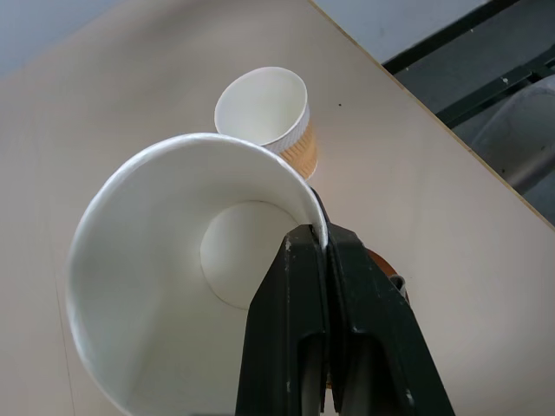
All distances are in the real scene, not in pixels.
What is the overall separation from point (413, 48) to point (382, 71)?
0.929m

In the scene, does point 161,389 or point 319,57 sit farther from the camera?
point 319,57

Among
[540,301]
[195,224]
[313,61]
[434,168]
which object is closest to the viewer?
[195,224]

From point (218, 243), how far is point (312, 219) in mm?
74

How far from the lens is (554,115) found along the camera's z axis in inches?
13.41

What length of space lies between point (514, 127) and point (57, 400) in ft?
1.736

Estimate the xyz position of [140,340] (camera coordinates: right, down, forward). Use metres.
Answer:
(-0.041, 0.039, 0.102)

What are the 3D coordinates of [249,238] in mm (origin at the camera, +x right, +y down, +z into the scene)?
(-13, 13, 149)

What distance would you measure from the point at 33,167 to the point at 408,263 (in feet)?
1.434

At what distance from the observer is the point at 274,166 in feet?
0.279

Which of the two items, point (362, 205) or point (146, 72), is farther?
point (146, 72)

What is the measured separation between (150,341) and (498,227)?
9.80 inches

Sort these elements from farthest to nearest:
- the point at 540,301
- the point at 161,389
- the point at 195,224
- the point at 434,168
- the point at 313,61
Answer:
the point at 313,61 → the point at 434,168 → the point at 540,301 → the point at 195,224 → the point at 161,389

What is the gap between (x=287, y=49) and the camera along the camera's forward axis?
365 millimetres

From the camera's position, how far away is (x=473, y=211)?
257mm

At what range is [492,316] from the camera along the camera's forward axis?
9.00 inches

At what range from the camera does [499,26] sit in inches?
42.85

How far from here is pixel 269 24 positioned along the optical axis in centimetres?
38.5

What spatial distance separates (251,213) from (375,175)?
0.561 ft

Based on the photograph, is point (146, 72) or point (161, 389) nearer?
point (161, 389)

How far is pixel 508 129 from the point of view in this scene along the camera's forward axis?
38.2cm

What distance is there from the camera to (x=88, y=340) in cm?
8.5

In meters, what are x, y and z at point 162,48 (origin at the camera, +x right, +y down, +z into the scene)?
(-0.143, -0.202, 0.420)
